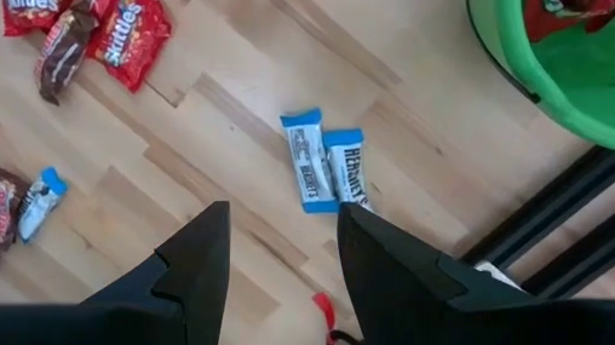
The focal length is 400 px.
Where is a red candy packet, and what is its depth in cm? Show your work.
Position in the image: (133, 32)
Endpoints: (100, 18), (158, 51)
Span in pixels = sqrt((158 - 100)**2 + (51 - 18)**2) = 67 px
True span ~ 5.9 cm
Depth = focal length * true span / span in pixels = 400 * 5.9 / 67 = 35.2 cm
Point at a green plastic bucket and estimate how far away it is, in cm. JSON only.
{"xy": [578, 73], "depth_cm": 27.7}
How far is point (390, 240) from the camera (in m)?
0.08
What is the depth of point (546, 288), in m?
0.32
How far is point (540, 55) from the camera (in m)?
0.29
